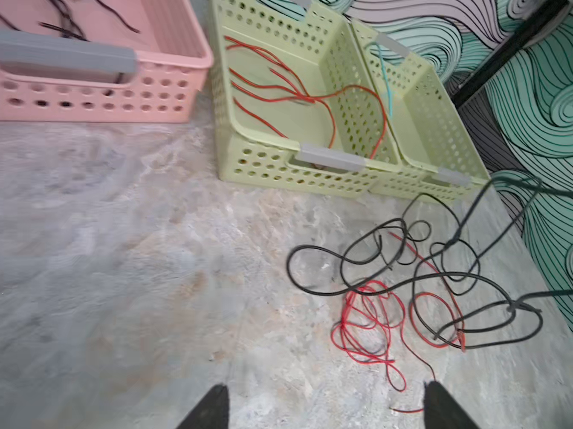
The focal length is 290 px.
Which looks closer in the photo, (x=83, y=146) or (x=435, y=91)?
(x=83, y=146)

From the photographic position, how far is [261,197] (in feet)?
1.10

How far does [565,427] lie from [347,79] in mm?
589

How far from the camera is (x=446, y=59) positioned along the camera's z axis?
27.29 inches

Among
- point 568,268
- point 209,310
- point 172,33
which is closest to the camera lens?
point 209,310

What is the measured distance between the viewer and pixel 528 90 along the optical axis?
63.0 cm

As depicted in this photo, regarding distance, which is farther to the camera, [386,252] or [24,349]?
[386,252]

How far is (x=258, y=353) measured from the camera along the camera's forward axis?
25.2 centimetres

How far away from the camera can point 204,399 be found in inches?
3.38

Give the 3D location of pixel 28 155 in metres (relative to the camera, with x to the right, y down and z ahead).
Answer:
(-0.203, -0.043, 0.266)

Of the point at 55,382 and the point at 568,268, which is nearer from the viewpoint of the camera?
the point at 55,382

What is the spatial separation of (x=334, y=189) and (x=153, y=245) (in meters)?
0.21

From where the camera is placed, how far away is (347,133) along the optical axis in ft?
1.43

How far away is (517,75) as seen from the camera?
65.3 centimetres

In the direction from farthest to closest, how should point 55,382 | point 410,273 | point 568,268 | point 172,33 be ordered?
point 568,268 > point 410,273 > point 172,33 > point 55,382

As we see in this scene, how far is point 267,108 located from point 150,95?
0.16 metres

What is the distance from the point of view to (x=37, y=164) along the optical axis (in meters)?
0.26

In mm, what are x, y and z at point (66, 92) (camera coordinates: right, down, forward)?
(-173, -90, 263)

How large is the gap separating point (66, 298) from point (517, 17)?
3.056ft

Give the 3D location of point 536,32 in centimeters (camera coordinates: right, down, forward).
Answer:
(58.3, -39.8, 61.7)

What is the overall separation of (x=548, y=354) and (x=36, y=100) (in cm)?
71.9

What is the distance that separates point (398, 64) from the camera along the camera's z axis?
563mm

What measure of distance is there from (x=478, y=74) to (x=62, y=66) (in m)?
0.87
